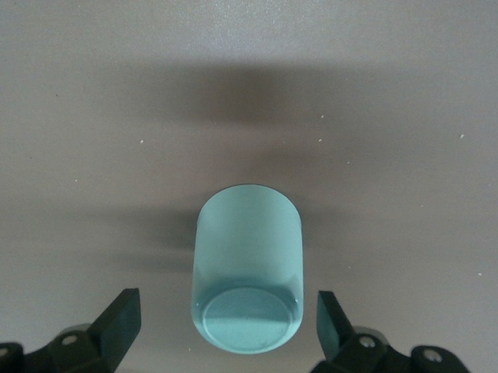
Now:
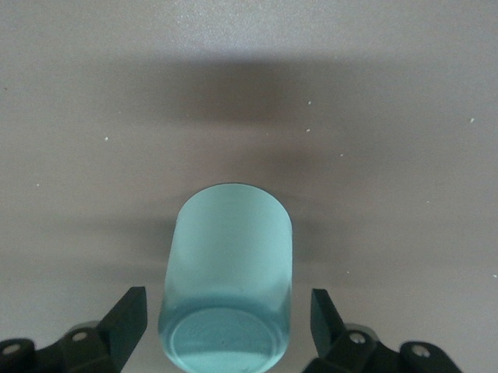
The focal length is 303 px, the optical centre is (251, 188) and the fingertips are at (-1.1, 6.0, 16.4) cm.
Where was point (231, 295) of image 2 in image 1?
[252, 281]
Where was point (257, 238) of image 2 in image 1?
[274, 234]
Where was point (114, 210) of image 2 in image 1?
[139, 204]
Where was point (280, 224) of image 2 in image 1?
[292, 223]
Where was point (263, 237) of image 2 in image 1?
[279, 232]
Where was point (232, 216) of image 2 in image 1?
[251, 213]
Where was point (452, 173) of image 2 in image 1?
[445, 181]
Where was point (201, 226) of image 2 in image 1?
[225, 222]
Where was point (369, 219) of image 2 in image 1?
[370, 219]
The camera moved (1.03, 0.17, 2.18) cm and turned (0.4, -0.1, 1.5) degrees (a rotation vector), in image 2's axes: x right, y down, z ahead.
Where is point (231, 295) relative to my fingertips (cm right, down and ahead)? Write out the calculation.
Same point in image 1: (252, 281)
Lens distortion: small
Corrected for the turn = (252, 281) rotated by (-0.4, 0.1, -1.5) degrees = (255, 283)
Parallax in x = 255 - 231 = 24 px
Pixels from centre = 255 - 251 = 4 px
Depth = (focal length * move right - pixels from centre * move ahead) / parallax = (303 * 1.03 - 4 * 2.18) / 24 = (312.09 - 8.72) / 24 = 303.37 / 24 = 12.6 cm
Right of the camera = (x - centre x) * depth / focal length = (231 - 251) * 12.6 / 303 = -0.8 cm
Down from the camera = (y - centre y) * depth / focal length = (295 - 188) * 12.6 / 303 = 4.4 cm
Offset = (right, down, depth) - fingertips = (-0.8, 4.4, 12.6) - (-1.1, 6.0, 16.4) = (0.3, -1.6, -3.8) cm
If I closed now, would that point be between the fingertips? no
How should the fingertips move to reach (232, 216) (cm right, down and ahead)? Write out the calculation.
Same point in image 1: (251, 213)
Lens distortion: small
Corrected for the turn = (251, 213) rotated by (-0.4, 0.1, -1.5) degrees = (252, 215)
Parallax in x = 252 - 232 = 20 px
Pixels from centre = 252 - 251 = 1 px
Depth = (focal length * move right - pixels from centre * move ahead) / parallax = (303 * 1.03 - 1 * 2.18) / 20 = (312.09 - 2.18) / 20 = 309.91 / 20 = 15.5 cm
Right of the camera = (x - centre x) * depth / focal length = (232 - 251) * 15.5 / 303 = -1.0 cm
Down from the camera = (y - centre y) * depth / focal length = (216 - 188) * 15.5 / 303 = 1.4 cm
Offset = (right, down, depth) - fingertips = (-1.0, 1.4, 15.5) - (-1.1, 6.0, 16.4) = (0.1, -4.6, -0.9) cm
If I closed now, would that point be between the fingertips? no
